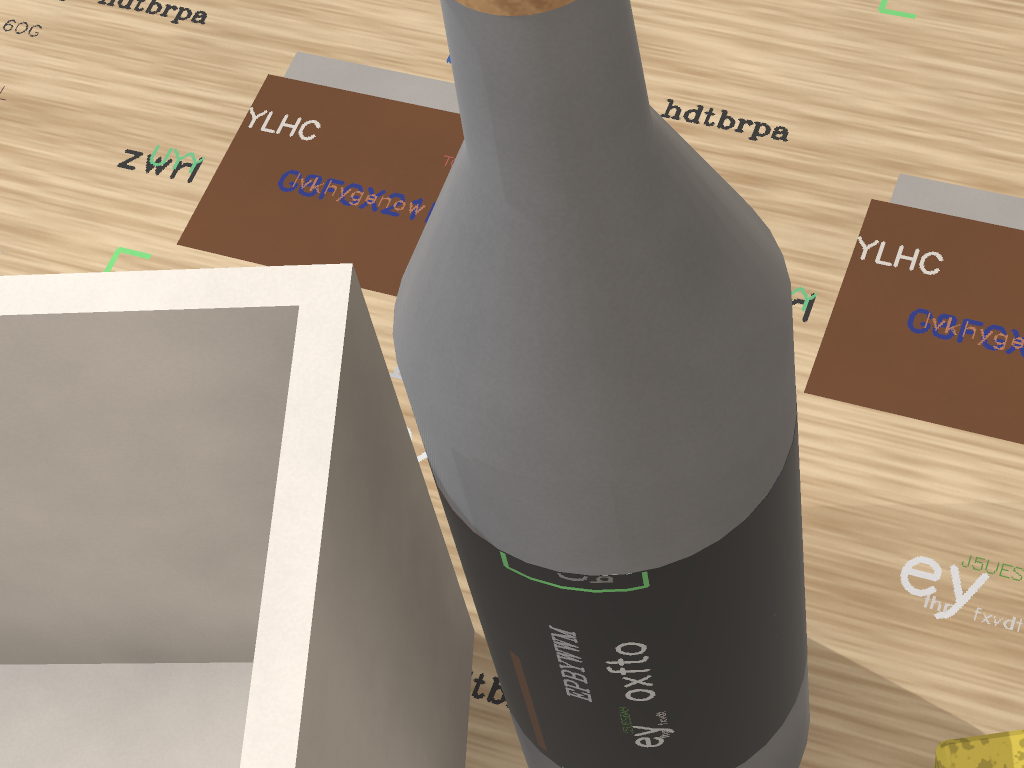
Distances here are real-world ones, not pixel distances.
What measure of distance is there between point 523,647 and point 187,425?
0.090 metres

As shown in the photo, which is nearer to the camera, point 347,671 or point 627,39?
point 627,39

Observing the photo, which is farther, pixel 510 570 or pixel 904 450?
pixel 904 450

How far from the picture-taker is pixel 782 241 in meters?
0.640

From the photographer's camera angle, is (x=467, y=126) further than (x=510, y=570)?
No

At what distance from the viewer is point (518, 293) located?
0.369 meters

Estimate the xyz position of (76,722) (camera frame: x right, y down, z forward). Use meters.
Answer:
(-0.117, 0.091, 0.581)

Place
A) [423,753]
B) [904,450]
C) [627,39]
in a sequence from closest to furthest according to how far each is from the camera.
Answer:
[627,39] < [423,753] < [904,450]

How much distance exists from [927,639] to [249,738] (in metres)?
0.236

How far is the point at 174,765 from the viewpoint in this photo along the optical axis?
571 millimetres

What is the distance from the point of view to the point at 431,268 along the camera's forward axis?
0.387 m

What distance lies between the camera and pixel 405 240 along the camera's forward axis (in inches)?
25.94

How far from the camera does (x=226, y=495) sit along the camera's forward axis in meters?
0.507

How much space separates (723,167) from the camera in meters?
0.658

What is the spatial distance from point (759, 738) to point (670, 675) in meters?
0.059

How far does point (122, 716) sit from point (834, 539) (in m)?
0.198

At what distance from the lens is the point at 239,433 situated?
0.482m

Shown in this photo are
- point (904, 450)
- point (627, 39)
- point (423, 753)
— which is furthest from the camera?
point (904, 450)

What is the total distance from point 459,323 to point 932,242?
28.6 cm

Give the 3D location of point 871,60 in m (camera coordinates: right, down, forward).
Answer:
(0.112, -0.101, 0.673)

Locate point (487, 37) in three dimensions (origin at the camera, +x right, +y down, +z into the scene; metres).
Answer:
(-0.004, -0.052, 0.326)

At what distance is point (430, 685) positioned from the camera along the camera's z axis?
0.516 meters

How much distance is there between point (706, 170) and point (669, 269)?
2.5cm
